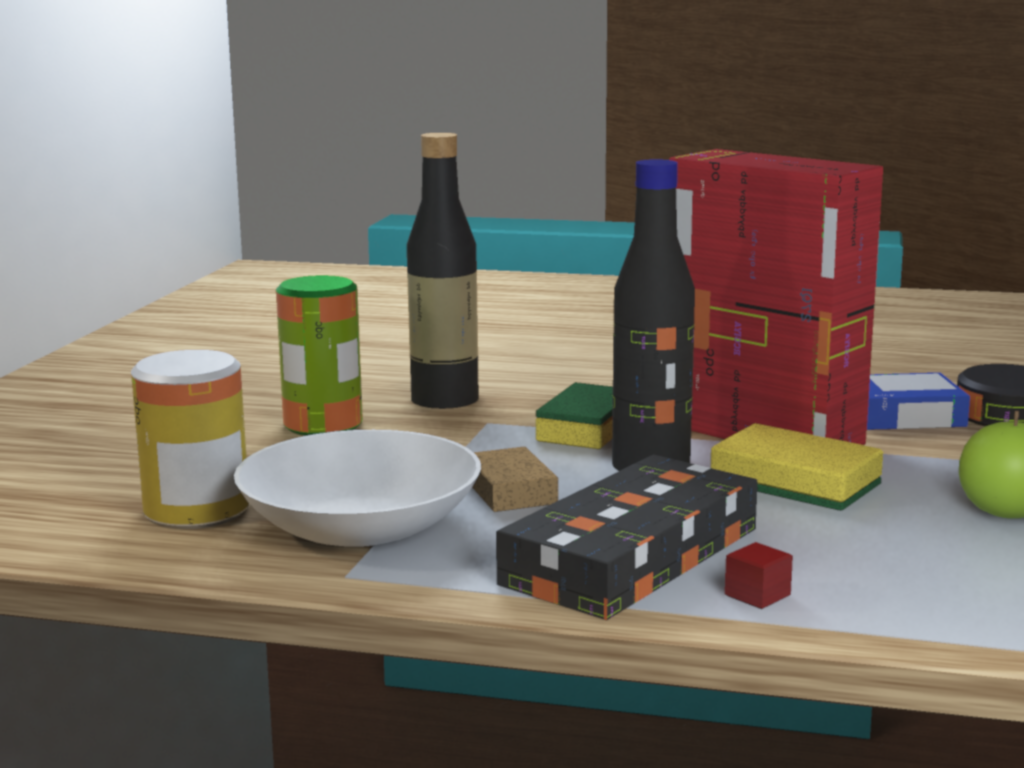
Question: Tell me if the surface at <922, 750> is farther away than the sponge seen at <801, 465>.
Answer: Yep

Question: Tell me if the bowl seen at <358, 484> is farther away than the box seen at <625, 535>.
Answer: Yep

Question: Tell me if the surface at <106, 251> is farther away than the bottle seen at <442, 286>.
Answer: Yep

Question: Tell me if the surface at <946, 733> is farther away than the surface at <902, 381>.
Answer: Yep

Question: does the surface at <972, 422> exceed 7.1 feet in distance from the camera
Answer: Nope

Question: Is the surface at <711, 324> more than 2 feet from where the picture was taken?
Answer: Yep

Question: Depth reading at the surface at <357, 419>? Use feet. Just the number.
Answer: 4.0

